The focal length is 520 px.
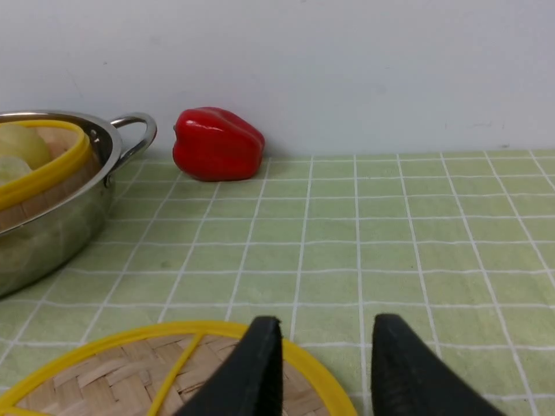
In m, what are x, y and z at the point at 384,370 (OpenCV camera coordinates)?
(0.020, 0.031, 0.099)

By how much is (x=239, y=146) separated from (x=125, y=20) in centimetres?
17.2

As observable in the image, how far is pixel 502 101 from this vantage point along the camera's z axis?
0.552m

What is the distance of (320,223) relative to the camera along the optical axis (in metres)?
0.481

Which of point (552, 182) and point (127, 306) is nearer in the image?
point (127, 306)

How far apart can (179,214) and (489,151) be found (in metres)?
0.347

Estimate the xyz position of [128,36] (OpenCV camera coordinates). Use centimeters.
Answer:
(-15.4, -17.8, 56.0)

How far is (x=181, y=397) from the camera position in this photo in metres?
0.281

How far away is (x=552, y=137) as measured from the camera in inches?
22.28

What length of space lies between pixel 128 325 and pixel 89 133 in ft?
0.699

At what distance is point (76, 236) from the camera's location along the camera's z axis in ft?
1.447

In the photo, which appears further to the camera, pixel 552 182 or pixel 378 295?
pixel 552 182

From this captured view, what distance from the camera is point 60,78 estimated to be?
0.594 m

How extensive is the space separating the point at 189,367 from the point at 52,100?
0.420 m

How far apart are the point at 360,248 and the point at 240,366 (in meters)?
0.360

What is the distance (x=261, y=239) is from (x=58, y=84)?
1.010 feet

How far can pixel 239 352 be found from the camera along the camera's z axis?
0.097 m

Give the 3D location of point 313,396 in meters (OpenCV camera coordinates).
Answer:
(0.020, 0.106, 0.293)

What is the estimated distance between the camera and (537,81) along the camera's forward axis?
535 mm

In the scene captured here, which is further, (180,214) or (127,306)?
(180,214)

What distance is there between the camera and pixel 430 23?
516mm
